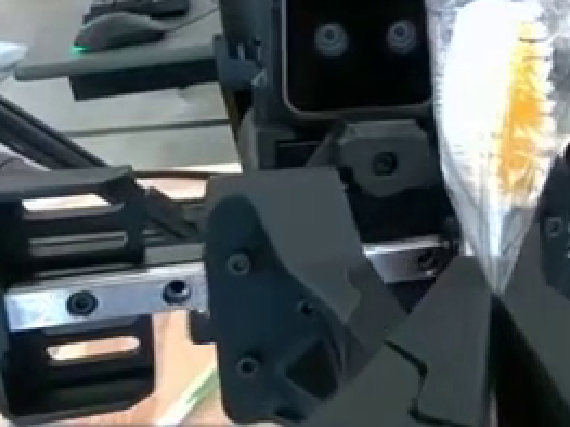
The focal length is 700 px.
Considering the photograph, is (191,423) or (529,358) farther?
(191,423)

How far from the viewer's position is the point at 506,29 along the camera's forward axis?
0.109 metres

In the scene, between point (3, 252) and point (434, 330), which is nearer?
point (434, 330)

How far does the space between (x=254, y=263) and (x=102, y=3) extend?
1049 mm

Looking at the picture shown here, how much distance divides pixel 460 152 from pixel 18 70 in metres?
0.957

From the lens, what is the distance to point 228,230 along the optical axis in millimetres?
151

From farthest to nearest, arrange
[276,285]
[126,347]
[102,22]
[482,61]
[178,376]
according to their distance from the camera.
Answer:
[102,22]
[178,376]
[126,347]
[276,285]
[482,61]

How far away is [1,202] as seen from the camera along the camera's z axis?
0.163 metres

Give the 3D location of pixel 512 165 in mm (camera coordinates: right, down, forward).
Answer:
(34, -7, 102)

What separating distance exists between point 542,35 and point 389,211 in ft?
0.252

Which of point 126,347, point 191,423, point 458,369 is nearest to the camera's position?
point 458,369

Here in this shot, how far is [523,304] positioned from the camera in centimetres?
8.4

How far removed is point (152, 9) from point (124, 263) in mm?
986

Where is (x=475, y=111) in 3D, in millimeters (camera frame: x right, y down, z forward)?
(30, -16, 107)

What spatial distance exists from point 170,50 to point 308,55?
846 millimetres

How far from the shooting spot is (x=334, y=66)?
18.1cm

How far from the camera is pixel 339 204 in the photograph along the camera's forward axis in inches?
5.88

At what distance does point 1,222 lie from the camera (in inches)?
6.60

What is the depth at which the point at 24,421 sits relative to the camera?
0.589 feet

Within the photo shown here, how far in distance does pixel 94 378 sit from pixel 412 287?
8.0cm

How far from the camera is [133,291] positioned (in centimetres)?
17.0

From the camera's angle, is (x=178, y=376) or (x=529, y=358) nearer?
(x=529, y=358)

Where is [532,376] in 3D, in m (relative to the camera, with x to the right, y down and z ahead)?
(0.027, 0.018, 0.074)
